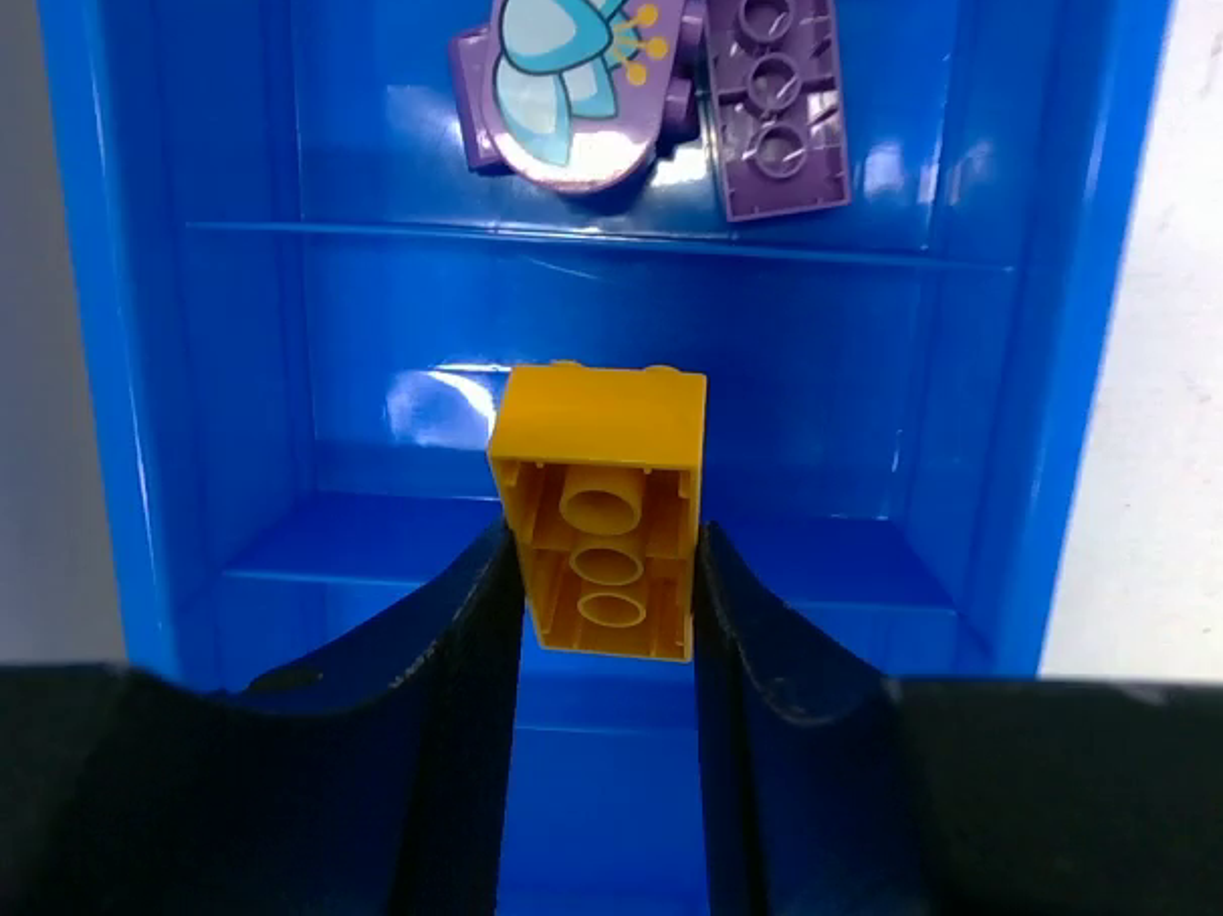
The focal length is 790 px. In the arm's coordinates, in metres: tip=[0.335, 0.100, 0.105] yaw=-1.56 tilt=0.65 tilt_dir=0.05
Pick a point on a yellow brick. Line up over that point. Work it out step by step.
Yellow brick: at (600, 509)
Where the gripper would land: (611, 530)
Gap right in the picture ≈ -0.001 m
Gap up in the picture ≈ 0.009 m
Picture right, in the arm's axes = (cos(yaw), sin(yaw)) = (cos(-1.56), sin(-1.56)) = (0.011, -1.000)
Picture up, in the arm's axes = (-sin(yaw), cos(yaw)) = (1.000, 0.011)
Move = gap right × picture right + gap up × picture up = -0.001 × (0.011, -1.000) + 0.009 × (1.000, 0.011) = (0.009, 0.001) m
Target = tip + move = (0.335, 0.100) + (0.009, 0.001) = (0.344, 0.101) m
Length of the move = √(0.009² + 0.001²) = 0.009 m
Lined up before the move (within 0.02 m)? 0.009 < 0.02, so yes
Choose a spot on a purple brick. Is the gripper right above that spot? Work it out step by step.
Purple brick: at (767, 79)
Where the gripper would land: (611, 530)
Gap right in the picture ≈ 0.034 m
Gap up in the picture ≈ 0.095 m
Picture right, in the arm's axes = (cos(yaw), sin(yaw)) = (cos(-1.56), sin(-1.56)) = (0.011, -1.000)
Picture up, in the arm's axes = (-sin(yaw), cos(yaw)) = (1.000, 0.011)
Move = gap right × picture right + gap up × picture up = 0.034 × (0.011, -1.000) + 0.095 × (1.000, 0.011) = (0.095, -0.033) m
Target = tip + move = (0.335, 0.100) + (0.095, -0.033) = (0.430, 0.067) m
Length of the move = √(0.095² + (-0.033)²) = 0.101 m
Lined up (within 0.02 m)? 0.101 ≥ 0.02, so no
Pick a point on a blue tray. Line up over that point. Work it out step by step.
Blue tray: at (1084, 251)
Where the gripper would land: (611, 530)
Gap right in the picture ≈ 0.087 m
Gap up in the picture ≈ 0.053 m
Picture right, in the arm's axes = (cos(yaw), sin(yaw)) = (cos(-1.56), sin(-1.56)) = (0.011, -1.000)
Picture up, in the arm's axes = (-sin(yaw), cos(yaw)) = (1.000, 0.011)
Move = gap right × picture right + gap up × picture up = 0.087 × (0.011, -1.000) + 0.053 × (1.000, 0.011) = (0.054, -0.086) m
Target = tip + move = (0.335, 0.100) + (0.054, -0.086) = (0.389, 0.014) m
Length of the move = √(0.054² + (-0.086)²) = 0.102 m
Lined up before the move (within 0.02 m)? 0.102 ≥ 0.02, so no
